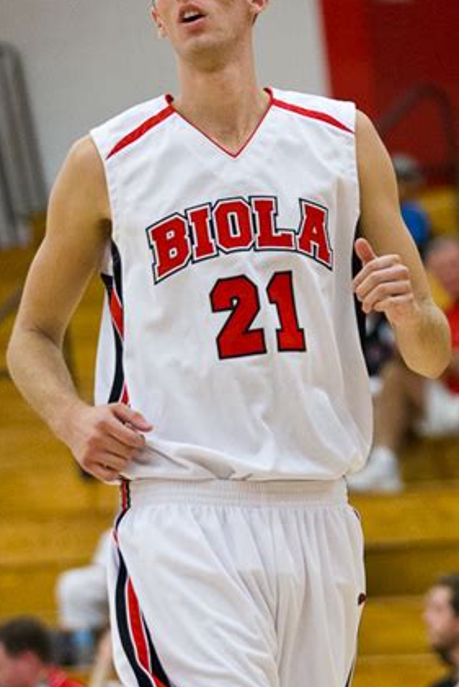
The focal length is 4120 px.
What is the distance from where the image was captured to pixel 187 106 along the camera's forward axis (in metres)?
7.40

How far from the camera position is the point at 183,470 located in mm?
7019

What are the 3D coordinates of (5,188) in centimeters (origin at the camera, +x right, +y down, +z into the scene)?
(-159, -111, 2939)

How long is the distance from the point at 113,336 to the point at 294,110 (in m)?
0.54

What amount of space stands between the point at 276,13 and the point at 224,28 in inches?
821

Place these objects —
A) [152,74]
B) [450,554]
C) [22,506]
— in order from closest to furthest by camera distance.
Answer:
[450,554]
[22,506]
[152,74]

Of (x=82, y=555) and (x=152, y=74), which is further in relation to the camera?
(x=152, y=74)

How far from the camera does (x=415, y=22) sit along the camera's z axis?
1036 inches

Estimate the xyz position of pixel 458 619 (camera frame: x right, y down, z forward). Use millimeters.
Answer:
(802, 968, 14447)

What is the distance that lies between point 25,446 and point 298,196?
16.9 m

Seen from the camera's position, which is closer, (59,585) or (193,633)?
(193,633)

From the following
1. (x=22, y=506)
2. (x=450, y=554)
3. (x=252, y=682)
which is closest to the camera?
(x=252, y=682)

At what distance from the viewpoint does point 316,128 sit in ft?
24.4

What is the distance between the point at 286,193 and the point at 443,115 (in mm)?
18415

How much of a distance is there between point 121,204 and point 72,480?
1551 cm

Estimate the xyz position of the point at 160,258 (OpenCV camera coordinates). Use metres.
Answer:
(-0.12, -0.15, 7.16)

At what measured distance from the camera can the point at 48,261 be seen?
7457mm

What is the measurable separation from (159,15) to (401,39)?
19031mm

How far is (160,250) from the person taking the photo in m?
7.16

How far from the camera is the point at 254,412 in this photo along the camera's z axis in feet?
23.0

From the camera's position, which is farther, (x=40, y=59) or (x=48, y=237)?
(x=40, y=59)

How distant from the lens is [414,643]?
18.7m

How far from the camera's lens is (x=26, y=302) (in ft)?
24.8
